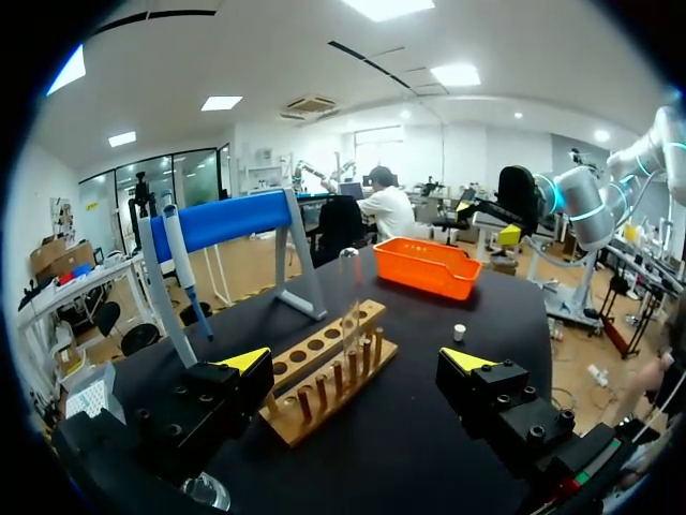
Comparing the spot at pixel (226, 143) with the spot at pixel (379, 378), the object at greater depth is the spot at pixel (226, 143).
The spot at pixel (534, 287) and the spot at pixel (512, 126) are 4.93 m apart.
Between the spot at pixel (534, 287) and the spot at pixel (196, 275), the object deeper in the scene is the spot at pixel (196, 275).
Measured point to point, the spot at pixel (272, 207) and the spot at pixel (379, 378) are 0.35 m apart.
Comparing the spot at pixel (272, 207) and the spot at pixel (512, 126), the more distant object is the spot at pixel (512, 126).
